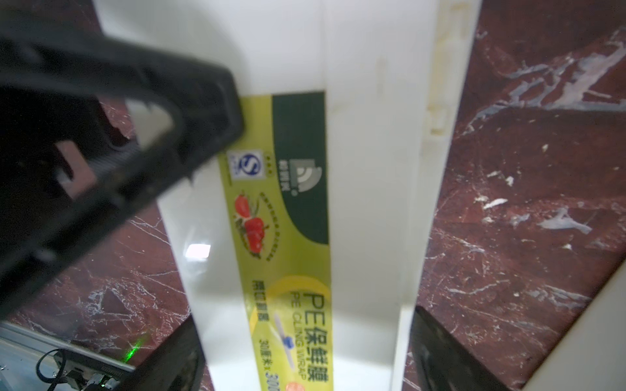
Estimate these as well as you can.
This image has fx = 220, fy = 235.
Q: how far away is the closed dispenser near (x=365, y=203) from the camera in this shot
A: The depth is 0.060m.
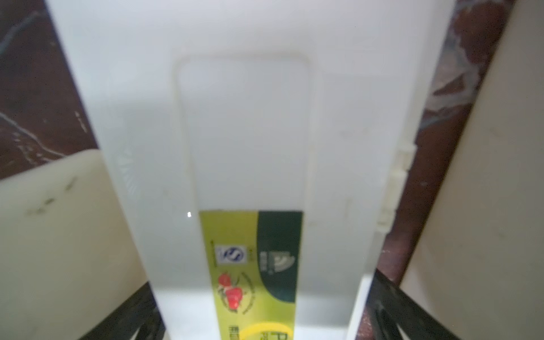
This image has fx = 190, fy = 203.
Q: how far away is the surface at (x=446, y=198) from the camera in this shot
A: The depth is 0.083m.
